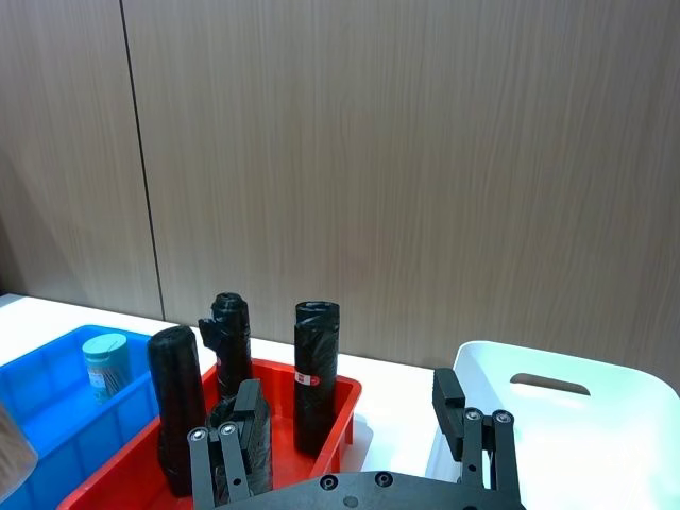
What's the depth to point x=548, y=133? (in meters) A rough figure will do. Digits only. 0.48
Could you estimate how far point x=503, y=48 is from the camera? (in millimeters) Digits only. 468
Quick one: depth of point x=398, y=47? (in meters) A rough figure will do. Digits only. 0.50
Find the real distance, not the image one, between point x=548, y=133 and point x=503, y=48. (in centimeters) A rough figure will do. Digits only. 11
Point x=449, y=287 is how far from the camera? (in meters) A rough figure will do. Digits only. 0.57
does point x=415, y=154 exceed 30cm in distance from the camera Yes
